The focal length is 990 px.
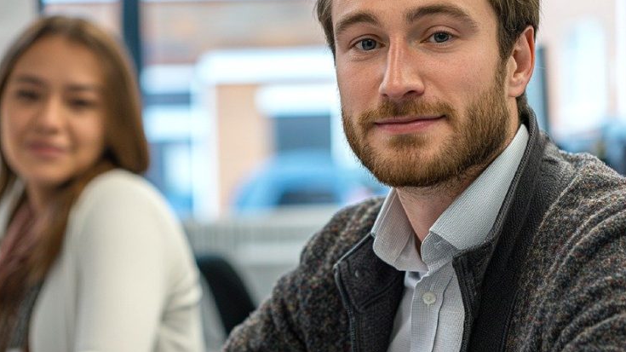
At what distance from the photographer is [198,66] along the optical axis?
498cm

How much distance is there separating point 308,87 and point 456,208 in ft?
12.9

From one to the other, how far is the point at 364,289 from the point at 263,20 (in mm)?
3898

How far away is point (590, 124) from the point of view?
5.24 meters

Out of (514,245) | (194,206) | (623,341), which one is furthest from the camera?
(194,206)

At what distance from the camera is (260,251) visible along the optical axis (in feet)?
14.8

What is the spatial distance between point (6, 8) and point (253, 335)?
3.52 meters

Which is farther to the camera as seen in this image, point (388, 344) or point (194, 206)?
point (194, 206)

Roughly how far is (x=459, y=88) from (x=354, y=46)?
0.14m

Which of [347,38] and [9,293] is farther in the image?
[9,293]

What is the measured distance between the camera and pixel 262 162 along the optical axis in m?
5.04

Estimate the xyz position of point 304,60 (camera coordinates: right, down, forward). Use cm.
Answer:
(-4, -58, 502)

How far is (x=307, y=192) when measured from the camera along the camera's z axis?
4.98m

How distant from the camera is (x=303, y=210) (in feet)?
15.6

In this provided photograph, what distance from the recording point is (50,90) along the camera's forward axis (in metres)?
1.92

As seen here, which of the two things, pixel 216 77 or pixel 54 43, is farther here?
pixel 216 77

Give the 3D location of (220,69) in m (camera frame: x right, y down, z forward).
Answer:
(-0.47, -0.54, 5.00)

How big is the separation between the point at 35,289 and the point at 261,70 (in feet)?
11.0

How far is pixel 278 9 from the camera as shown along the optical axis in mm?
4959

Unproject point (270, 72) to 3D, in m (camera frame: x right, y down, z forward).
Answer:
(-0.22, -0.53, 5.02)

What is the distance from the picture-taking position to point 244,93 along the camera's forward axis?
4992 millimetres

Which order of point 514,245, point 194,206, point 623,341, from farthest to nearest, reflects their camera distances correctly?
point 194,206
point 514,245
point 623,341

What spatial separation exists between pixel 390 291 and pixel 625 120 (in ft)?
11.0
